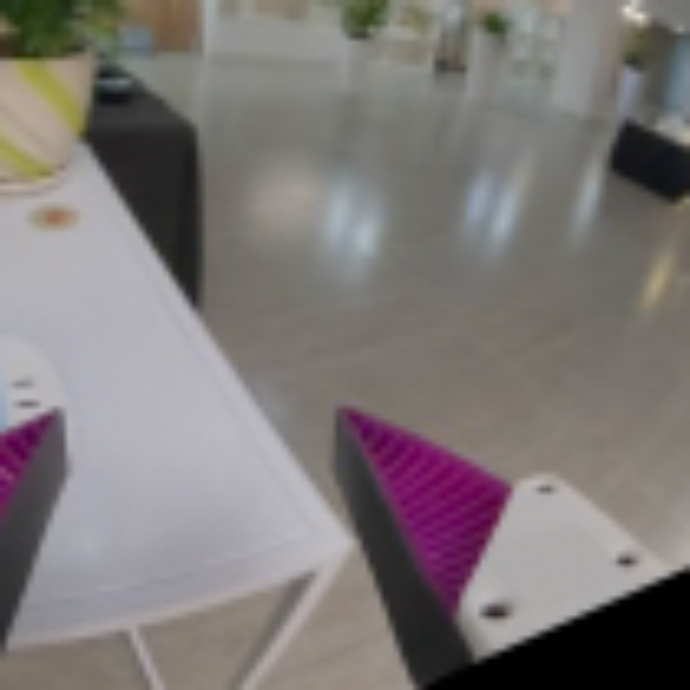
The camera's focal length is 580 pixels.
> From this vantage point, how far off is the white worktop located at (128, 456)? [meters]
0.30
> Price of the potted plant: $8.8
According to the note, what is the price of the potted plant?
$8.8
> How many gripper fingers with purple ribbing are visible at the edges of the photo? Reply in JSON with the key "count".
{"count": 2}
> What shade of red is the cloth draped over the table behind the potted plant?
It isn't red; it's black.
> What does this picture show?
A gripper is held beside a white table with a potted plant on it, in a spacious indoor area with a shiny grey floor and more plants in the background.
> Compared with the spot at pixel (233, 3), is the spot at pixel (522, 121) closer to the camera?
no
